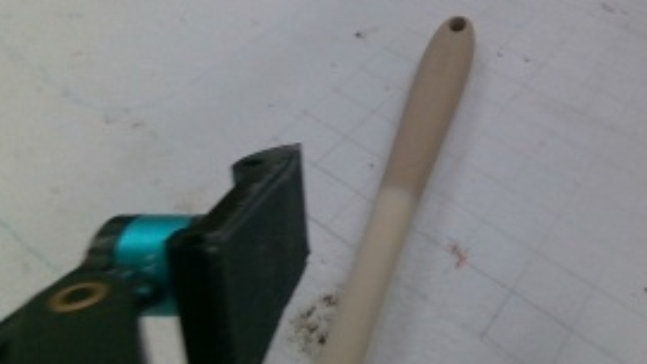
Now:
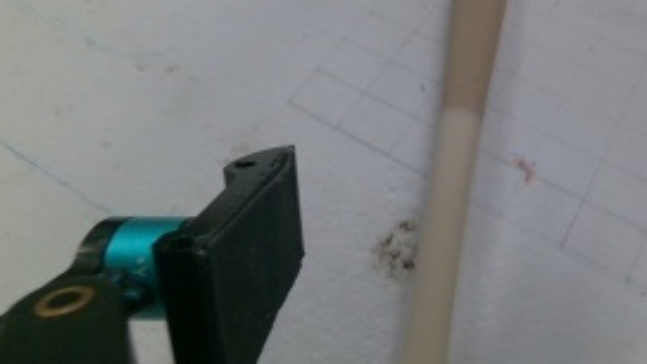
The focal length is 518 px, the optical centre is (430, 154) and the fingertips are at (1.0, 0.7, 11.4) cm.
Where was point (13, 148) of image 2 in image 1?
out of view
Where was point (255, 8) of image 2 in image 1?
[229, 76]
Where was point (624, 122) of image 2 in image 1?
[563, 216]
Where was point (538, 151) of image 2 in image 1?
[474, 237]
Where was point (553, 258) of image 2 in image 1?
[471, 347]
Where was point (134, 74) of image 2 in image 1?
[99, 126]
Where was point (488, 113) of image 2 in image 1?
[429, 194]
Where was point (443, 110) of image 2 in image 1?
[383, 186]
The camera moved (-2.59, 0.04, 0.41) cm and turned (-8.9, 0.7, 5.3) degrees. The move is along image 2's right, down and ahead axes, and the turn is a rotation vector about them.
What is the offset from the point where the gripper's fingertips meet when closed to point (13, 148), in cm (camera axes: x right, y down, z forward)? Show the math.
Match in image 1: out of view, so can't triangulate
Estimated depth ≈ 20.0 cm
Right of the camera ≈ -16.3 cm
Down from the camera ≈ -0.2 cm
Offset = (right, down, depth) − fingertips = (-16.3, -0.2, 20.0) − (1.0, 0.7, 11.4) = (-17.3, -0.9, 8.6) cm
Would the fingertips close on that exact spot? no
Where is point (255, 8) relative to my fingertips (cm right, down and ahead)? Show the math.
Match in image 1: (229, 76)
Lens distortion: small
With the camera's turn undone = (229, 76) rotated by (8.9, -0.7, -5.3) degrees = (204, 11)
Disparity in x = 204 − 255 = -51 px
Pixels from centre = 204 − 430 = -226 px
Depth = (focal length × move right − pixels from centre × move ahead) ÷ disparity = (518 × (-2.59) − (-226) × 0.41) ÷ (-51) = (-1341.62 − (-92.66)) ÷ (-51) = -1248.96 ÷ (-51) = 24.5 cm
Right of the camera = (x − centre x) × depth ÷ focal length = (255 − 430) × 24.5 ÷ 518 = -8.3 cm
Down from the camera = (y − centre y) × depth ÷ focal length = (8 − 154) × 24.5 ÷ 518 = -6.9 cm
Offset = (right, down, depth) − fingertips = (-8.3, -6.9, 24.5) − (1.0, 0.7, 11.4) = (-9.3, -7.6, 13.1) cm
Would the fingertips close on that exact spot? no
